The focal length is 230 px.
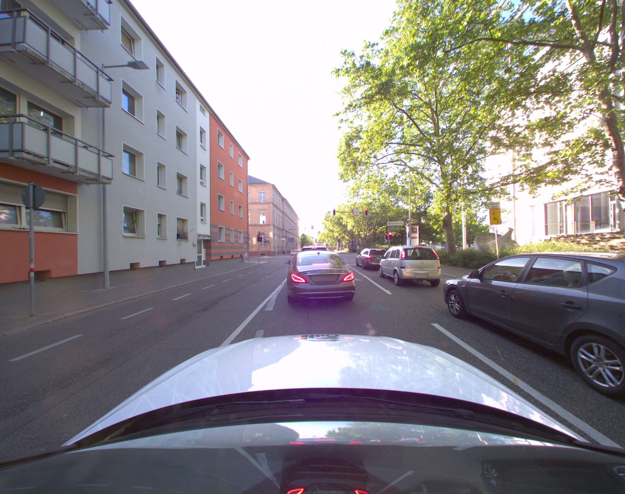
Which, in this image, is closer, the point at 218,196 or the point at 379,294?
the point at 379,294

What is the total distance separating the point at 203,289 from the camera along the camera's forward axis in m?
9.28

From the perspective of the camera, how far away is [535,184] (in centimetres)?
970

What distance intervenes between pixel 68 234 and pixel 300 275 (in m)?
8.39

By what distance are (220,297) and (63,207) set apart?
638 centimetres

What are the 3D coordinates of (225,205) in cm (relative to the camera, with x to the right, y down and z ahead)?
(-830, -359, 2131)

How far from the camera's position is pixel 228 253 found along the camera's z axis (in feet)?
71.2

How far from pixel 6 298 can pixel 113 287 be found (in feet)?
9.59

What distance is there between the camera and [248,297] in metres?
7.50

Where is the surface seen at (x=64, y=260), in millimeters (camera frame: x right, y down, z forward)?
(-8422, 491, 7815)

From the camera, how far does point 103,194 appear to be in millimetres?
9231

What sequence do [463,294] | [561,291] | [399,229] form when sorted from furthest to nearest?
[399,229]
[463,294]
[561,291]

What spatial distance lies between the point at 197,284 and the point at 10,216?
232 inches

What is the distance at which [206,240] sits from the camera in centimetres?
1830

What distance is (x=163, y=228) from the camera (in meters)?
13.0

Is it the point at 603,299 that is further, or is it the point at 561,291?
the point at 561,291

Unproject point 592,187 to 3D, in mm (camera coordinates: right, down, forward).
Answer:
(9120, -1918, 7750)

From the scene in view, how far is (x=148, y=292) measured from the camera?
8.55 m

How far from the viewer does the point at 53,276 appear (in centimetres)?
750

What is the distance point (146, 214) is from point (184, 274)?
13.3ft

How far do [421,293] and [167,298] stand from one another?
27.7 feet

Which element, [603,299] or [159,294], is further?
[159,294]

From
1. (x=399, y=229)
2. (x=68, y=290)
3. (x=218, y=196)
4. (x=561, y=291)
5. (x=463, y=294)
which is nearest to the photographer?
(x=561, y=291)
